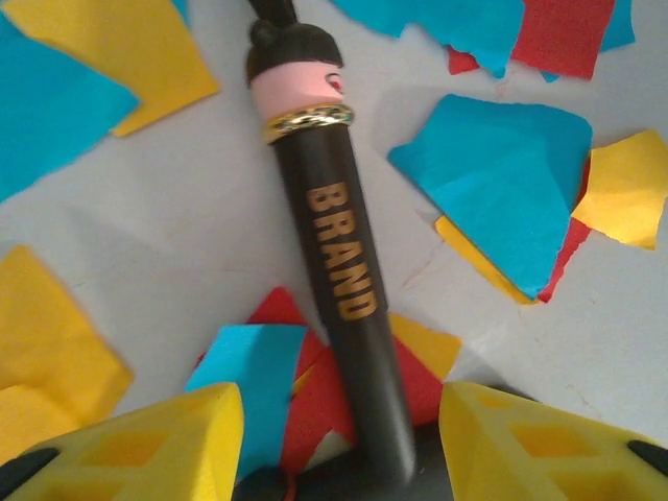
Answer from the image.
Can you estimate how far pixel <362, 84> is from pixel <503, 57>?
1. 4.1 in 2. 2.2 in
2
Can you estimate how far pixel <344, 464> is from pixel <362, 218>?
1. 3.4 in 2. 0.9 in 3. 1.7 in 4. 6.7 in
1
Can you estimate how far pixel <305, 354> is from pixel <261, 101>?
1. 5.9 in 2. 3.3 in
2
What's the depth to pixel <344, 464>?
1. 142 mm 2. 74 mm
1
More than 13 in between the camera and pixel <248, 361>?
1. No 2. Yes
1
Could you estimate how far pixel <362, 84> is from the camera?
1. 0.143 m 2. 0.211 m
1
